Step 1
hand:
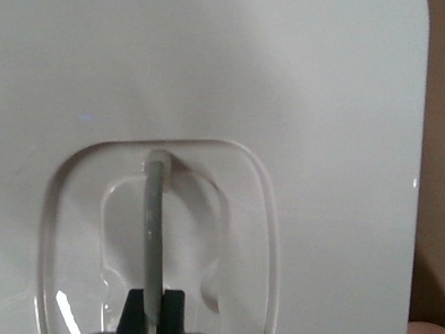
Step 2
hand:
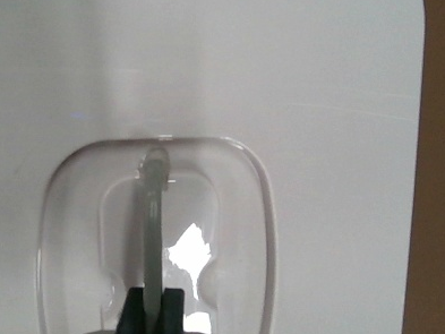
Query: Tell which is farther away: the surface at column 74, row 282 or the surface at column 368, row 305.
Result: the surface at column 368, row 305
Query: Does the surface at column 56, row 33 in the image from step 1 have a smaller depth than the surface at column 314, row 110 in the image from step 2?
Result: yes
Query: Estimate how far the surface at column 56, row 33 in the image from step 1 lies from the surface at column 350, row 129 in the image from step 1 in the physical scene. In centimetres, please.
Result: 12.2 cm
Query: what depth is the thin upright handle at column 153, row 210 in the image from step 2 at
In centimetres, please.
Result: 16.2 cm
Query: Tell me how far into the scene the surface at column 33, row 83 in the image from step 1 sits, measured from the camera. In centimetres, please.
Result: 15.5 cm
